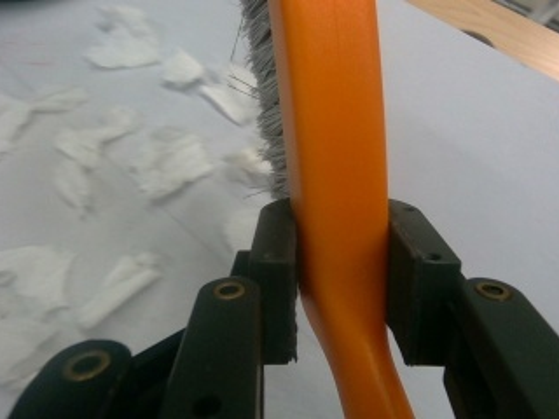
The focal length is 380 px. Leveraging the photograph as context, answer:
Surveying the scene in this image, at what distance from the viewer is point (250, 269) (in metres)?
0.076

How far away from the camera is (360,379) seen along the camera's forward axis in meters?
0.090

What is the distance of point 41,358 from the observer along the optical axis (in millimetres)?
197

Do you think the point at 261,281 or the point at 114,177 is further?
the point at 114,177

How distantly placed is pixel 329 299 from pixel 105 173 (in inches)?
8.51

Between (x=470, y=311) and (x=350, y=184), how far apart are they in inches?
1.41

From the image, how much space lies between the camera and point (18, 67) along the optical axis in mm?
310

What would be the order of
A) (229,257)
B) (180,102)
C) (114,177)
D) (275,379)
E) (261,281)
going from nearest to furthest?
1. (261,281)
2. (275,379)
3. (229,257)
4. (114,177)
5. (180,102)

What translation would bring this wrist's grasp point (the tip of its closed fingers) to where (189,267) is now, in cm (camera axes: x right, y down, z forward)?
(-6.9, 2.8, 11.7)

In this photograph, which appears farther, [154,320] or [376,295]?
[154,320]

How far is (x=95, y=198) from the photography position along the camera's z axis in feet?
0.821

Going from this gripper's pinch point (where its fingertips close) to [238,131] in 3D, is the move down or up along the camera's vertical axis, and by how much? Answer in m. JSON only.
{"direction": "up", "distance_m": 0.063}

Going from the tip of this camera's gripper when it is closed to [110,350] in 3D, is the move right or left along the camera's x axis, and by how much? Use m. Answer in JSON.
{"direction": "left", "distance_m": 0.043}

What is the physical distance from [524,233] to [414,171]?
8.1 centimetres

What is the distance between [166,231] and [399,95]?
0.202m

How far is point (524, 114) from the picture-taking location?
0.285 metres

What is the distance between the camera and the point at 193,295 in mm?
221

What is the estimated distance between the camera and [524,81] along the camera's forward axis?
302 millimetres

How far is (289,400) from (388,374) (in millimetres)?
122

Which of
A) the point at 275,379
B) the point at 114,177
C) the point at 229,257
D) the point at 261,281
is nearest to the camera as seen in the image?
the point at 261,281

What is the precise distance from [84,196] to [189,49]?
14.9cm

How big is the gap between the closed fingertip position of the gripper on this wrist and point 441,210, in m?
0.163

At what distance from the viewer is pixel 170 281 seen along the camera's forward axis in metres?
0.224

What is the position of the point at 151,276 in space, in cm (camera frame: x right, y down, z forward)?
(-7.4, 3.9, 22.5)

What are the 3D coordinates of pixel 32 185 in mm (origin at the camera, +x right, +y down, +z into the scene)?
(-160, -15, 256)

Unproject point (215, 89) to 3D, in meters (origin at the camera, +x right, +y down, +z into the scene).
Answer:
(-0.048, -0.091, 0.291)

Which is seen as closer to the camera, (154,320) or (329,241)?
(329,241)
